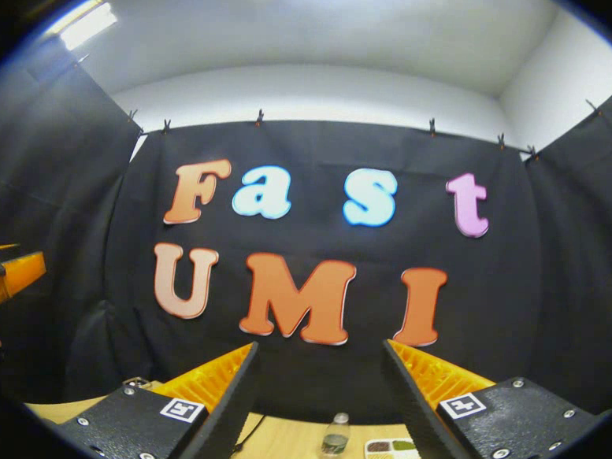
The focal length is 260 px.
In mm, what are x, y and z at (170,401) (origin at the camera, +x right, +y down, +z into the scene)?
(-50, 69, 60)

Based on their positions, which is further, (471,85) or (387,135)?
(471,85)

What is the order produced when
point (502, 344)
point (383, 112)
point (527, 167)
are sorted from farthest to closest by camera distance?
point (383, 112) → point (527, 167) → point (502, 344)

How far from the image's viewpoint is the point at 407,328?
59.9 centimetres

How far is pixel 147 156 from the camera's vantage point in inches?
35.43

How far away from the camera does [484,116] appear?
144.5 cm

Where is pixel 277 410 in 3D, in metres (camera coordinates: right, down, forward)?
(-0.094, 0.608, 0.565)

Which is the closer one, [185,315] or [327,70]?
[185,315]

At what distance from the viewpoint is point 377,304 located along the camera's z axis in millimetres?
630

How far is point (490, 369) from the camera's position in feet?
1.690

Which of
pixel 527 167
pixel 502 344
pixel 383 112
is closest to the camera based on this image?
pixel 502 344

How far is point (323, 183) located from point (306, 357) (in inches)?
23.03

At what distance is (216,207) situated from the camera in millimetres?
787

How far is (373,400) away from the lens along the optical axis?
21.79 inches

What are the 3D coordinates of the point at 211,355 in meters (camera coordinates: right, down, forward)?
(-0.292, 0.428, 0.637)

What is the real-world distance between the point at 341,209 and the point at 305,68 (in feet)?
5.607

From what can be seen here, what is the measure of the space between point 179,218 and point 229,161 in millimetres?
287

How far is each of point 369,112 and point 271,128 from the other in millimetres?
901

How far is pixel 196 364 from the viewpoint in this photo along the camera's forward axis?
0.635m

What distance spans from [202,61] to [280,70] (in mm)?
748

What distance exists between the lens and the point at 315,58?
1621 millimetres

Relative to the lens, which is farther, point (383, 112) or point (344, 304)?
point (383, 112)

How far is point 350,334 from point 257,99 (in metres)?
1.705
